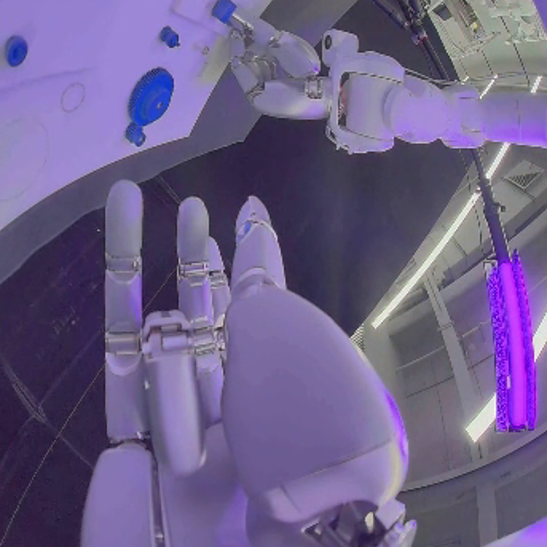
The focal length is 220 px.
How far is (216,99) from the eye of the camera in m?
0.360

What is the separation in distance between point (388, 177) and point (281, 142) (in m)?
0.553

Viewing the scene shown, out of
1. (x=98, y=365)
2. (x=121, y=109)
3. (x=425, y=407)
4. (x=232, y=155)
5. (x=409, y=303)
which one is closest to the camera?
(x=121, y=109)

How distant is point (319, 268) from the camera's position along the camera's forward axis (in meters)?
1.137

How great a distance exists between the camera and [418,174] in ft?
3.123

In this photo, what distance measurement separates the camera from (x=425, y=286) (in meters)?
2.384

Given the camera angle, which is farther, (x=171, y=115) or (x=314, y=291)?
(x=314, y=291)

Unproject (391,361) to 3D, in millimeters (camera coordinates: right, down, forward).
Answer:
(1458, 848, 2334)

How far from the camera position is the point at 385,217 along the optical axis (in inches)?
41.15

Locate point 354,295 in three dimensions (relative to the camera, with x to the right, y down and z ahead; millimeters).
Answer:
(481, 102, 1218)

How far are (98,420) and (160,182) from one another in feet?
2.602

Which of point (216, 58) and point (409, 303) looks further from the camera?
point (409, 303)

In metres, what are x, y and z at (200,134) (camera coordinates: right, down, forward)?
(-0.158, -0.244, 0.419)

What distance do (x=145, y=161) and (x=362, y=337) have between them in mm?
2093

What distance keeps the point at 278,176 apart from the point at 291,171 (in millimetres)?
62

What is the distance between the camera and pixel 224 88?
0.352 metres

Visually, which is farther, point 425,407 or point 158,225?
point 425,407

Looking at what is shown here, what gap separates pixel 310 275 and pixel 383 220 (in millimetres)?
463

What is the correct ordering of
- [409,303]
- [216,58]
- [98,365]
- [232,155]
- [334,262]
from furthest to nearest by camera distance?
[409,303], [334,262], [232,155], [98,365], [216,58]

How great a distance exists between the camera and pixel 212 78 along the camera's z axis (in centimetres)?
29.1

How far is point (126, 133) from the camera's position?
0.205 m

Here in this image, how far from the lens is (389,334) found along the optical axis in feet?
8.747

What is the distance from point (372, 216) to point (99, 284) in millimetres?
1226
